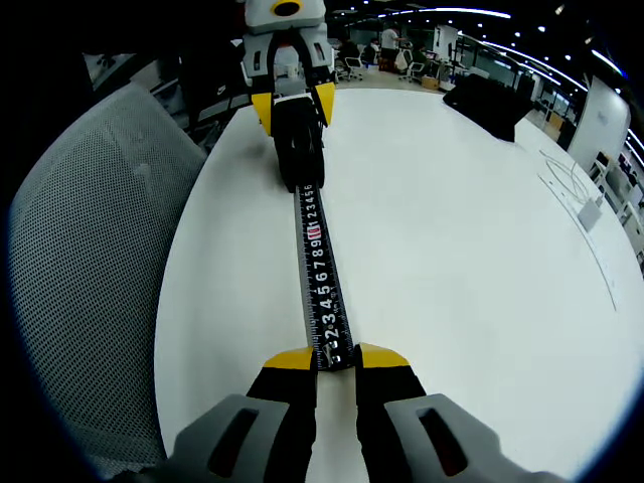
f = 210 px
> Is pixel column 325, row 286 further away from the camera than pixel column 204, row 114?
No
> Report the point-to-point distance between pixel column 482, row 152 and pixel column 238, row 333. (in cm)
41.2 centimetres
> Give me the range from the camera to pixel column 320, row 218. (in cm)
17.5 centimetres
